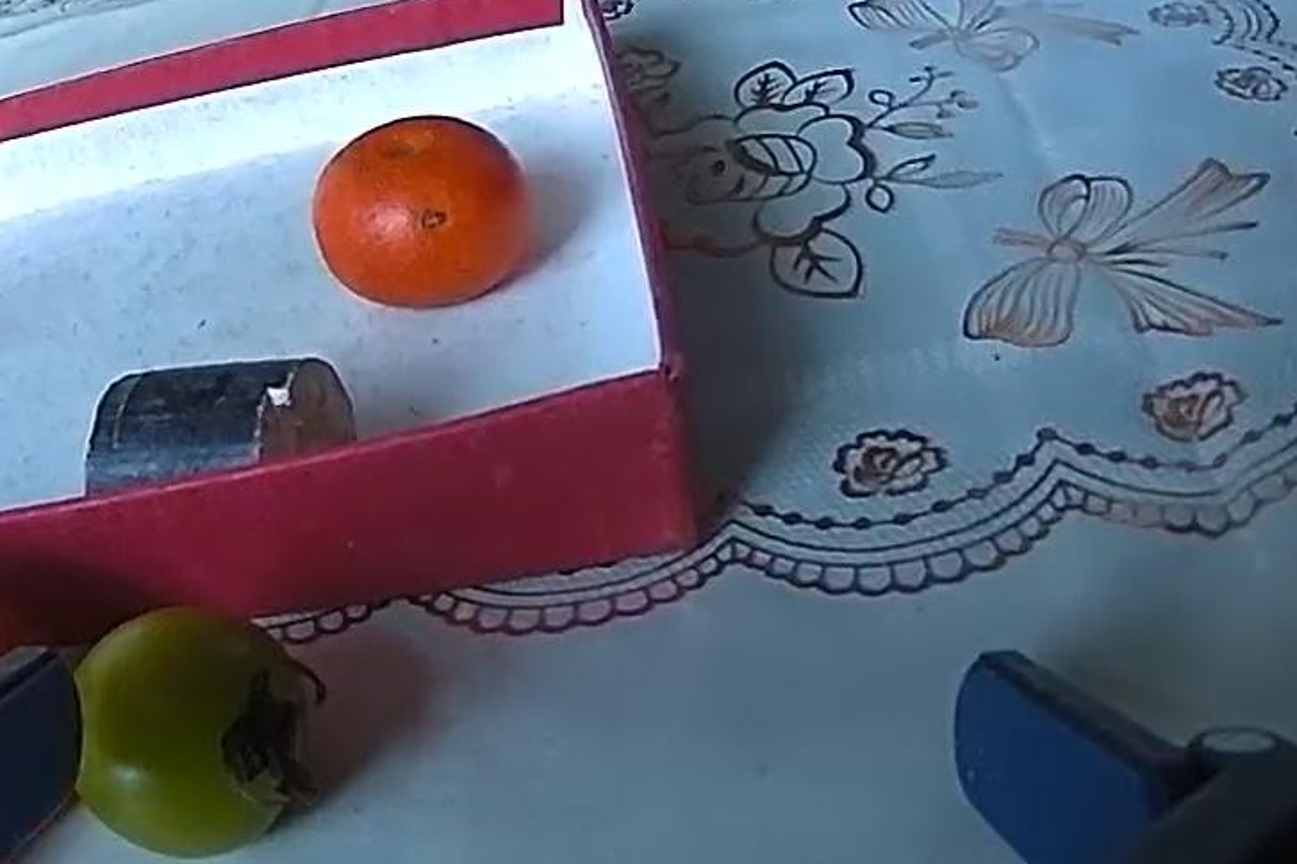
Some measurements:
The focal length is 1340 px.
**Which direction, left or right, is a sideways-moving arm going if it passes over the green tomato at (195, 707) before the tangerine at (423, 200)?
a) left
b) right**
b

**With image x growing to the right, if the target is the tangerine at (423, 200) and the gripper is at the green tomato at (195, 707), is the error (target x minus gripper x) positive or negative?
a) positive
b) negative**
a

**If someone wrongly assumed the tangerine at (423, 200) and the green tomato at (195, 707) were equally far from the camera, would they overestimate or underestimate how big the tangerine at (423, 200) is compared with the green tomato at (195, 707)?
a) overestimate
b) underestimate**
b

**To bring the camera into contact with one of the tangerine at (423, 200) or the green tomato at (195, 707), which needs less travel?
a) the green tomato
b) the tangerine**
a

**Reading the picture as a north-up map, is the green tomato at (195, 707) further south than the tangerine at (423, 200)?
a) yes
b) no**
a

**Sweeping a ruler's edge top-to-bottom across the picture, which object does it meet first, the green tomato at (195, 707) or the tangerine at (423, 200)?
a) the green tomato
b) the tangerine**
b

